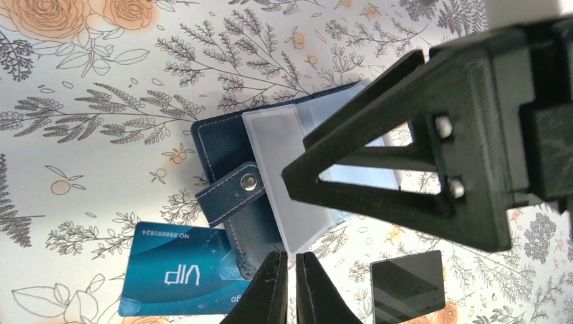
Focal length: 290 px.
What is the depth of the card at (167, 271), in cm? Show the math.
True size: about 7.0 cm
Opposite edges: (127, 268), (242, 278)
Size in the image = sqrt((242 - 127)^2 + (278 - 268)^2) = 115 px
Depth = focal length * true size / size in the image = 290 * 7.0 / 115 = 17.7 cm
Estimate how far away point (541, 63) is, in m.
0.076
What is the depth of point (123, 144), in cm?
17.5
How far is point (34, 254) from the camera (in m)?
0.153
